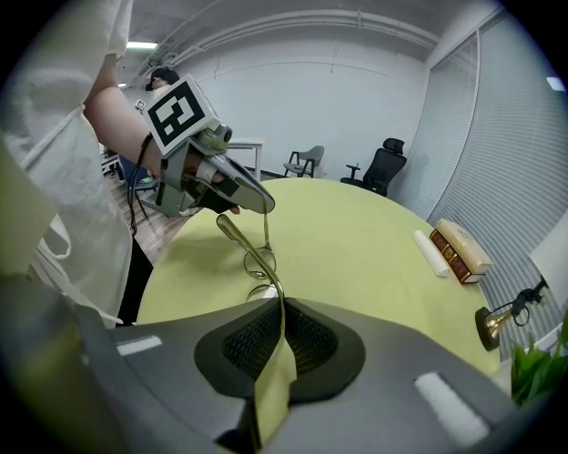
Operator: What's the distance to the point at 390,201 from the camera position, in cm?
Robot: 59.1 centimetres
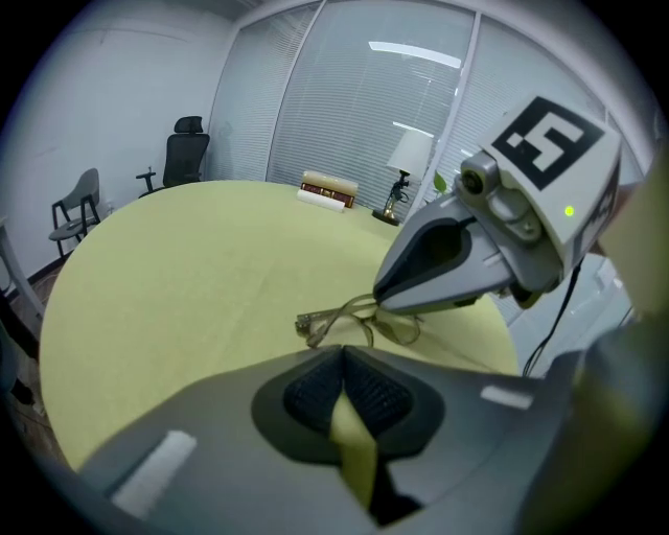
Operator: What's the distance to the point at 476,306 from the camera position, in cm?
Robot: 26.2 centimetres
